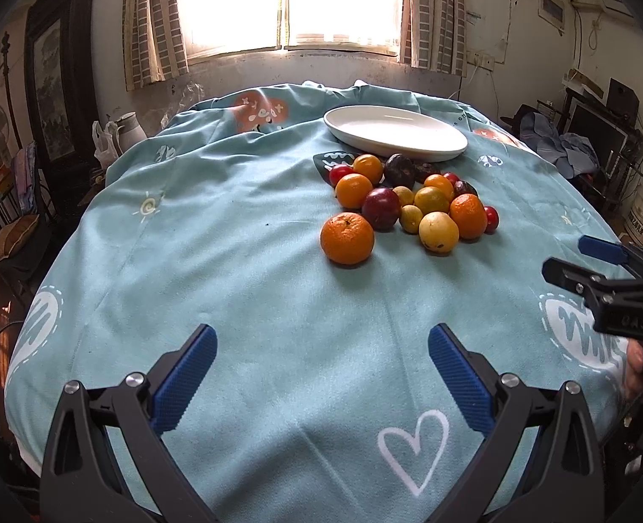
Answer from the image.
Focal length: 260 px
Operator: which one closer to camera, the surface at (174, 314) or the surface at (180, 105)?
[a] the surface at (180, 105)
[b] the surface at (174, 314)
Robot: b
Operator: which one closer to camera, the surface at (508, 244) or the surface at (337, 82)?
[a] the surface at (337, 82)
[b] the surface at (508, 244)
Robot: b
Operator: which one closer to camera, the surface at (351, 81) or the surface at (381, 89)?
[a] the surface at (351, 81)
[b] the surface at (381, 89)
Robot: b
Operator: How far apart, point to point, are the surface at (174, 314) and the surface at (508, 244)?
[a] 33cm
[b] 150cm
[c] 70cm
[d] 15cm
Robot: a
